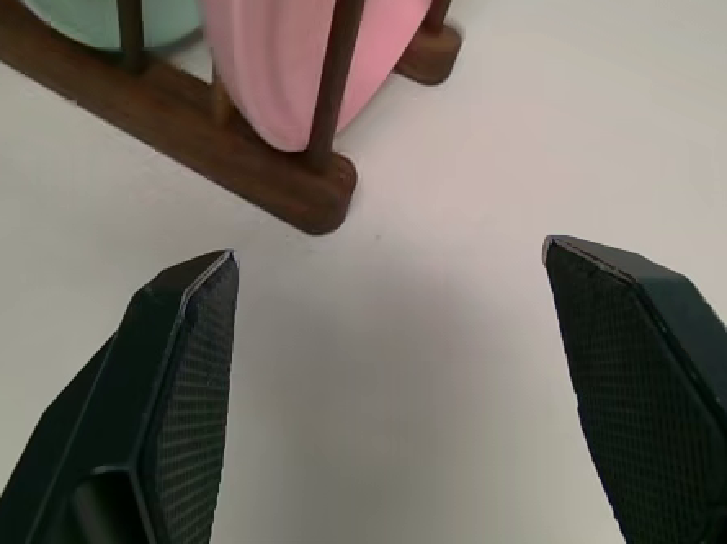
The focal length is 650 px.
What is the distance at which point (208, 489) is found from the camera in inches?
3.06

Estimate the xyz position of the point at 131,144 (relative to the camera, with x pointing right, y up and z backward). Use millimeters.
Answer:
(-80, 44, -215)

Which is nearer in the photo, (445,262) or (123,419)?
(123,419)

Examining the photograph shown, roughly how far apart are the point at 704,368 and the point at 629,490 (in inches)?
0.78

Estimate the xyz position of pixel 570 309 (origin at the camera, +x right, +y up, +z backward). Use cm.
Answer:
(3.0, -0.5, -9.5)

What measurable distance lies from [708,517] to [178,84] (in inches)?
7.86

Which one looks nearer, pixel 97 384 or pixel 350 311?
pixel 97 384

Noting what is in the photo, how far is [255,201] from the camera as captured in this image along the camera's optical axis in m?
0.208

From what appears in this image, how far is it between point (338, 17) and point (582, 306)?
0.104m

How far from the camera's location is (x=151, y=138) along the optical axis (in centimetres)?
21.3

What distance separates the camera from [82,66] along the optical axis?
213mm

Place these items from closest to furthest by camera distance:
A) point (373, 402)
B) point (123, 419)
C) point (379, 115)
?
point (123, 419), point (373, 402), point (379, 115)

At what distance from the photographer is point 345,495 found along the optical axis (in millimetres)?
150

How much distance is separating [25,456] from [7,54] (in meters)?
0.207

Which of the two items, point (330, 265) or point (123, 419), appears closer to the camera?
point (123, 419)

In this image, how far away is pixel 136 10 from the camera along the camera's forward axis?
7.63 inches

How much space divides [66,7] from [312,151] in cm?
9.0

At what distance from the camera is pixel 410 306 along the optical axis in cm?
19.5

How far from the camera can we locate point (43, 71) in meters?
0.216

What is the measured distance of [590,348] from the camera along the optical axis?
0.289 feet

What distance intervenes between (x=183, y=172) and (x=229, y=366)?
5.39 inches

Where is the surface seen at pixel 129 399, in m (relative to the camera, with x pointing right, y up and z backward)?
(-0.023, -0.013, -0.064)

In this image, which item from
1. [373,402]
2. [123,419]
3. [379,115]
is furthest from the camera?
[379,115]
